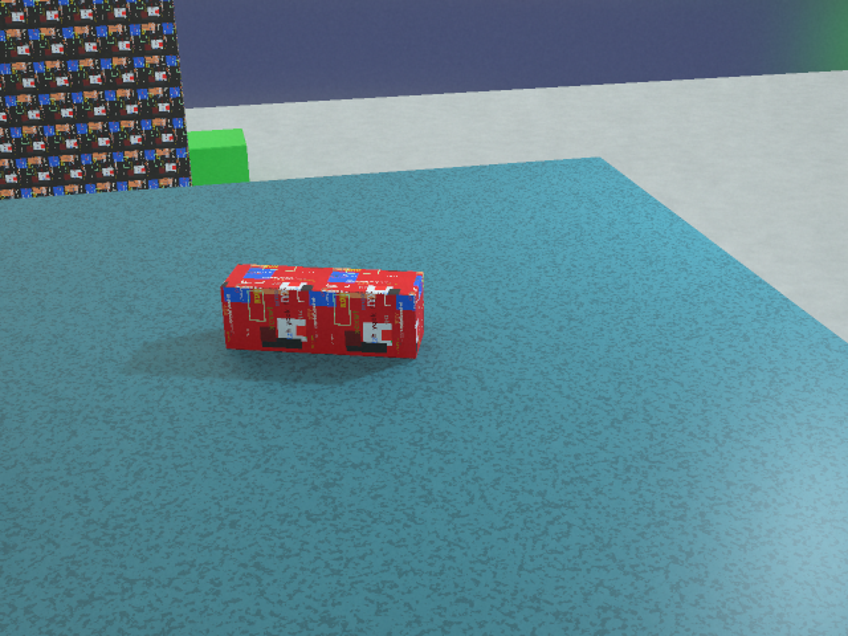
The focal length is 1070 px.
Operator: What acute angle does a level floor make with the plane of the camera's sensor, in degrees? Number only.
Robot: 65
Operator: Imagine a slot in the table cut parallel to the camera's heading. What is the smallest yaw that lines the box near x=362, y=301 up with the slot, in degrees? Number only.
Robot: 82
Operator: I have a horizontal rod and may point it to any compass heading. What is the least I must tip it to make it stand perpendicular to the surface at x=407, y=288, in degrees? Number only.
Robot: 89
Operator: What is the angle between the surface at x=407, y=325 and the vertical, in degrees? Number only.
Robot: 0
